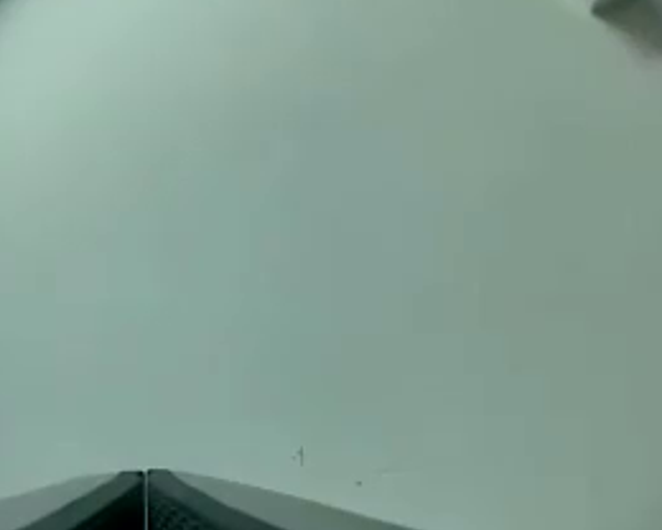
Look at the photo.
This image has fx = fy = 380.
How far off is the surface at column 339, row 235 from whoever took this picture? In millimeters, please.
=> The depth is 414 millimeters.
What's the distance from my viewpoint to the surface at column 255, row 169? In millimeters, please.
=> It's about 440 millimeters away.
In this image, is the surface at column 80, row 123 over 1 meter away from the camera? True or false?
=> False.
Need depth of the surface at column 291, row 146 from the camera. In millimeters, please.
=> Somewhere near 436 millimeters.
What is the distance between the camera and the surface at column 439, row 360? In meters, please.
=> The surface at column 439, row 360 sits about 0.38 meters away.
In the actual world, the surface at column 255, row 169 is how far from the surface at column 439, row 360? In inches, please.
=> ~11 inches
